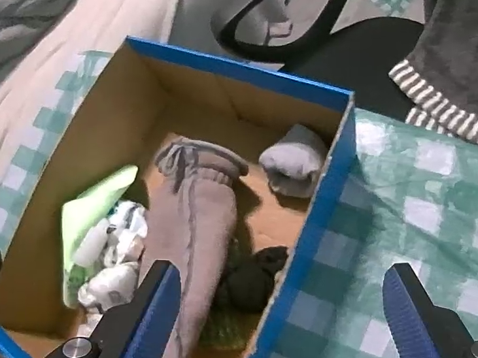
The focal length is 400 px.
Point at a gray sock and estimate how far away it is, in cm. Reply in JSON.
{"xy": [295, 161], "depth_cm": 33.2}
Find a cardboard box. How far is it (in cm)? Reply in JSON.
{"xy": [157, 93], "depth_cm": 41.6}
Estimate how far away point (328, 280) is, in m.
0.341
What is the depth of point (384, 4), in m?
1.313
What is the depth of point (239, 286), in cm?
31.3
